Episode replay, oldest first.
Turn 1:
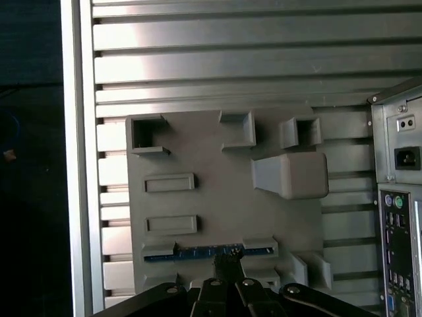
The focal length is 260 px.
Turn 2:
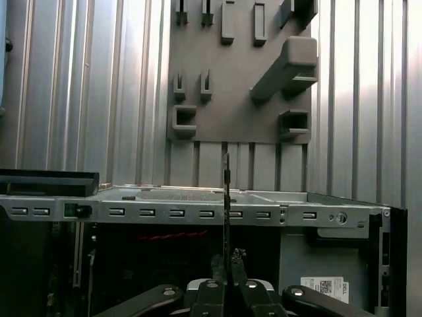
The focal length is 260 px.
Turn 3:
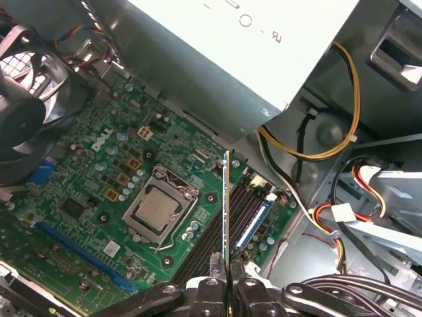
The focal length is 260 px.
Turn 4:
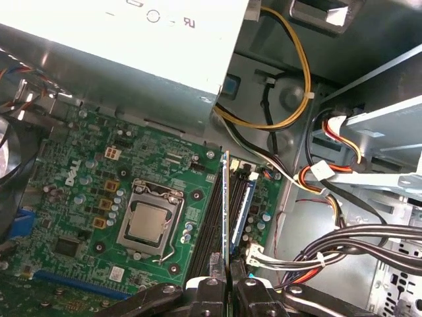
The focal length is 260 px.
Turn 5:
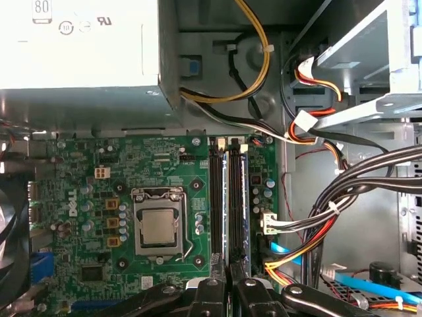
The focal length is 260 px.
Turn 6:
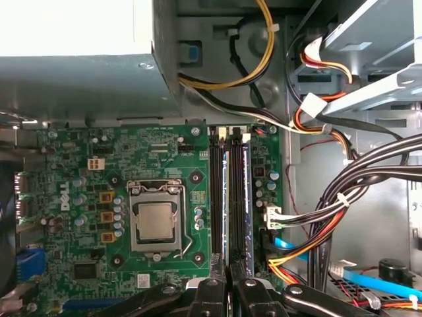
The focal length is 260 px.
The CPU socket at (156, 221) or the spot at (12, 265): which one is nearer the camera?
The spot at (12, 265) is nearer the lens.
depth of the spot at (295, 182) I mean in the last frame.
Roughly 0.263 meters.
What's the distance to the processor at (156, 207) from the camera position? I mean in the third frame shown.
Estimated at 0.254 meters.
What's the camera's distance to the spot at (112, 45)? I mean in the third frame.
It's roughly 0.215 meters from the lens.
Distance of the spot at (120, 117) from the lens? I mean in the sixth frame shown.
The spot at (120, 117) sits about 0.245 meters away.
